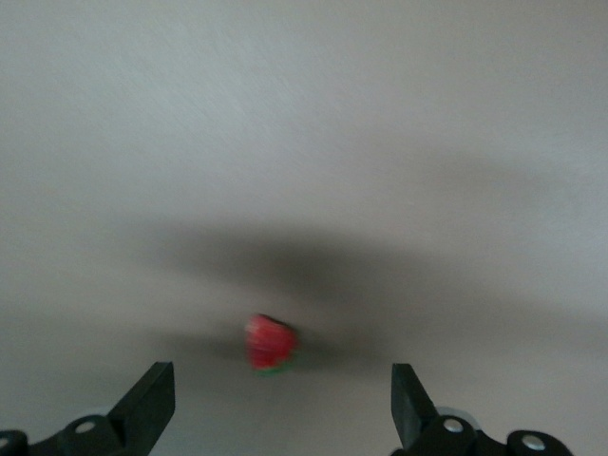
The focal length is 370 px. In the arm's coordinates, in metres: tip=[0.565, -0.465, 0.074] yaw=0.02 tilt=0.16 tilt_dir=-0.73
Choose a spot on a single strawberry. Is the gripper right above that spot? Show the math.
Single strawberry: at (271, 343)
Spot straight below the gripper: (276, 304)
Gap right in the image ≈ -0.004 m
Gap up in the image ≈ -0.022 m
Image right, in the arm's axes = (cos(yaw), sin(yaw)) = (cos(0.02), sin(0.02)) = (1.000, 0.020)
Image up, in the arm's axes = (-sin(yaw), cos(yaw)) = (-0.020, 1.000)
Move = gap right × image right + gap up × image up = -0.004 × (1.000, 0.020) + (-0.022) × (-0.020, 1.000) = (-0.004, -0.022) m
Goal = tip + move = (0.565, -0.465) + (-0.004, -0.022) = (0.561, -0.487) m
Distance to move = √((-0.004)² + (-0.022)²) = 0.022 m
Lined up (within 0.02 m)? 0.022 ≥ 0.02, so no
